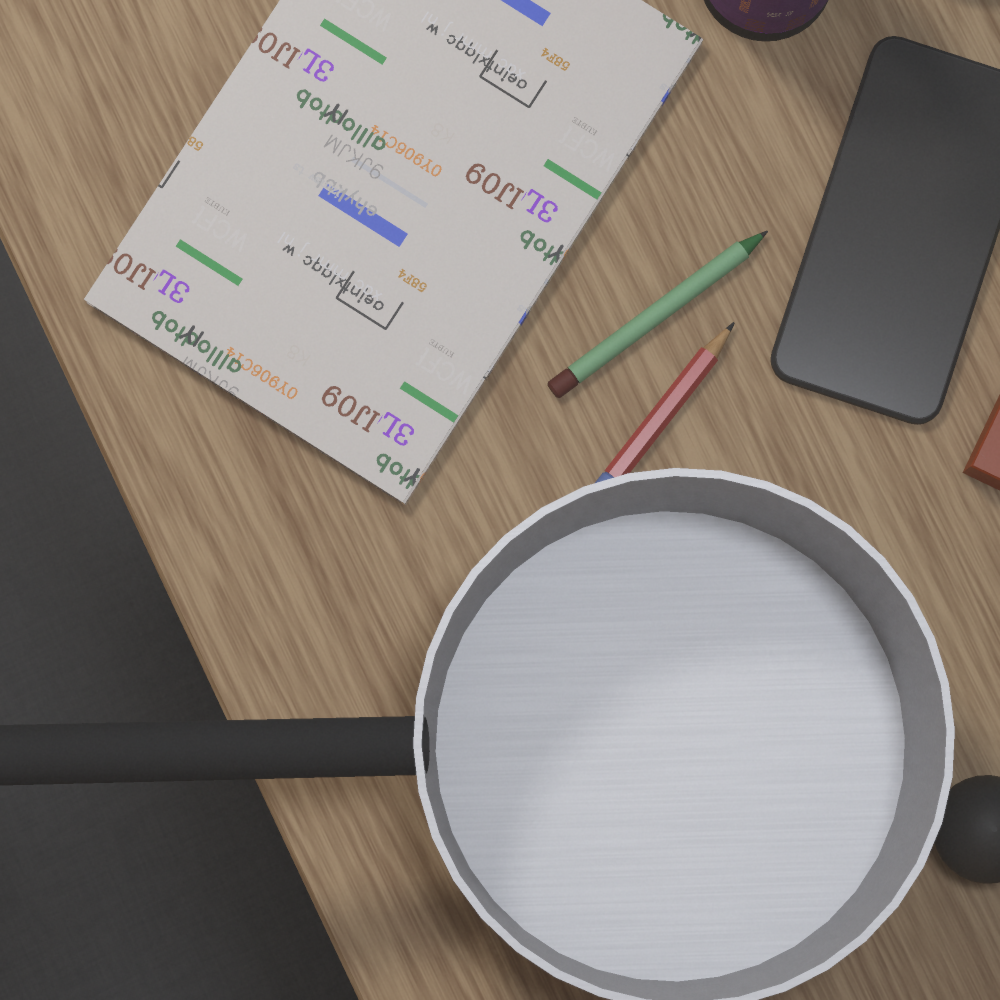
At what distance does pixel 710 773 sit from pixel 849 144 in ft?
0.856

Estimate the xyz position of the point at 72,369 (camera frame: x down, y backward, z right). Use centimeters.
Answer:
(-5.3, -143.2, -17.4)

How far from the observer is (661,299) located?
4.682 ft

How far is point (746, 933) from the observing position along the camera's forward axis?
1406 millimetres

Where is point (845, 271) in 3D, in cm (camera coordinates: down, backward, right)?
(-9.2, -142.6, 14.0)

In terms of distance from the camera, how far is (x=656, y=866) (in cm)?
140.8

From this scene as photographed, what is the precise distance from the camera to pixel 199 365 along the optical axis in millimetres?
1421

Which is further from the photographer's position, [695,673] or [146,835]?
[146,835]

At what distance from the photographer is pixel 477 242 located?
1426mm

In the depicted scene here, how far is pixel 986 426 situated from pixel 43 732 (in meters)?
0.402

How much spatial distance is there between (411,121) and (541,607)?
204 mm

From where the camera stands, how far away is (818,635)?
55.78 inches

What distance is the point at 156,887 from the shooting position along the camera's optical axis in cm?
214.4

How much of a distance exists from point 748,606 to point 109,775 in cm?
28.2

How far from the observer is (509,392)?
1430mm

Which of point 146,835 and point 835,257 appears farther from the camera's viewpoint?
point 146,835
